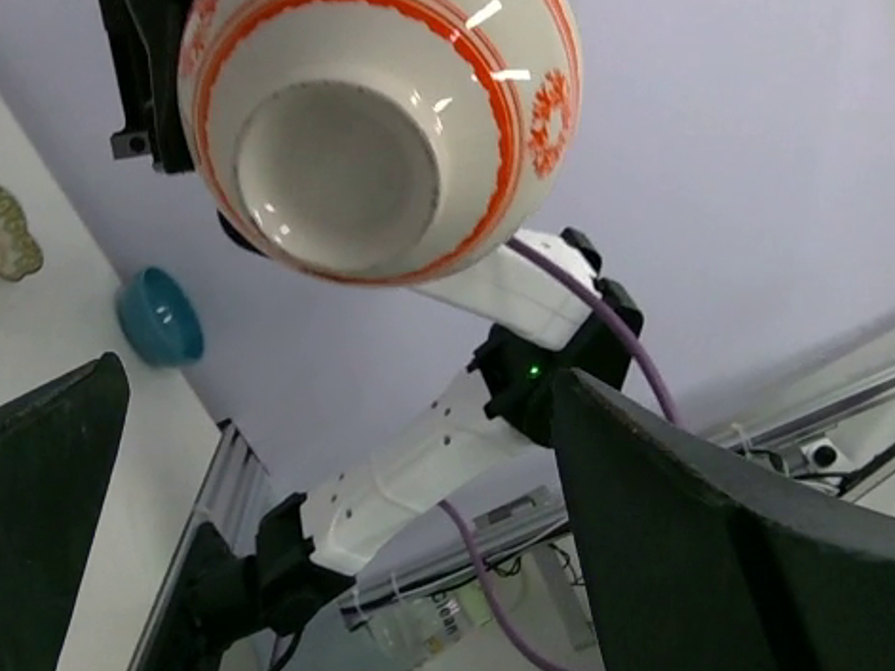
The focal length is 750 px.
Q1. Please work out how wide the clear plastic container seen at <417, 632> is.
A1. 5 inches

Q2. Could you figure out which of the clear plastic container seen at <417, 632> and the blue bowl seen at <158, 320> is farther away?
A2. The clear plastic container

